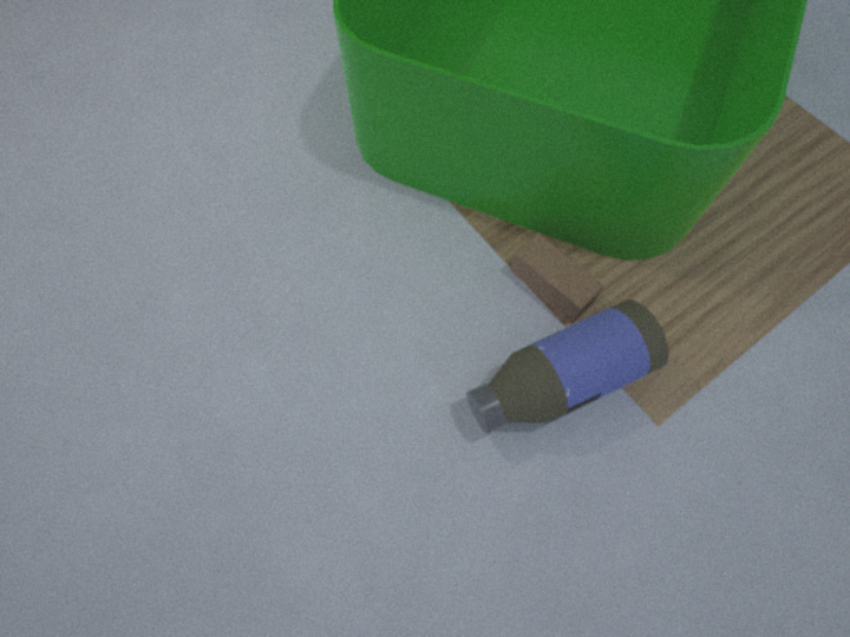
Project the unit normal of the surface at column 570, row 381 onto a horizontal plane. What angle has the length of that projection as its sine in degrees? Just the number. 28
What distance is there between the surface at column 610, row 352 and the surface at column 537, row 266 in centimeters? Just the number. 9
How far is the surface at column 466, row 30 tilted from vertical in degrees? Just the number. 90
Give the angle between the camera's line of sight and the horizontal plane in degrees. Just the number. 66
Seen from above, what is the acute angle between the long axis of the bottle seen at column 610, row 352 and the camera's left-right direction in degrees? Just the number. 25
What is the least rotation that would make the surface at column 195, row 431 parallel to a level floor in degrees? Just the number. 0
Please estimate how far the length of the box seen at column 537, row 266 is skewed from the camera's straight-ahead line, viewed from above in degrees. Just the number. 43
